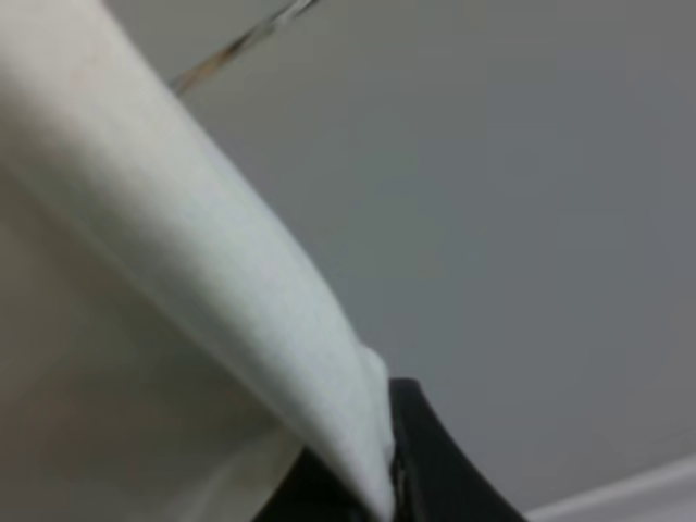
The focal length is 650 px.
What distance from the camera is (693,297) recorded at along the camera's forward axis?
0.873 ft

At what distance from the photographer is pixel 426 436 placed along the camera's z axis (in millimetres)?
95

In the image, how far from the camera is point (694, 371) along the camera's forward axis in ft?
0.871

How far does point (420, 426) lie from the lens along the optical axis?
98 mm

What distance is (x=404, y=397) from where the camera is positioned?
0.108 m
